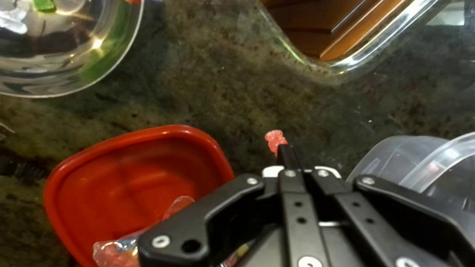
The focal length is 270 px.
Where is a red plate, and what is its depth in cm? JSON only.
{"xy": [178, 134], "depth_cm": 22.0}
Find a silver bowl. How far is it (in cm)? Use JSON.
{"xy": [126, 48], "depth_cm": 14.9}
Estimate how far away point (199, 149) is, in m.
0.233
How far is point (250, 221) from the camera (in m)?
0.123
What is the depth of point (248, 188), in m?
0.114
